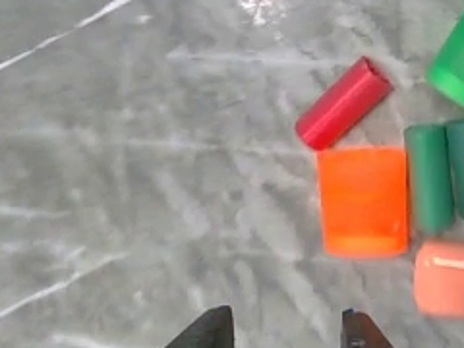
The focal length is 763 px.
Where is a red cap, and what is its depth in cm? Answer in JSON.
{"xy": [343, 103], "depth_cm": 22.4}
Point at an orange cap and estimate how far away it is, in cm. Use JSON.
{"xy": [364, 201], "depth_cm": 22.8}
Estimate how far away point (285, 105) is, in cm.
23.9
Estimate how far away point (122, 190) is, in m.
0.264
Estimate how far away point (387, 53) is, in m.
0.226
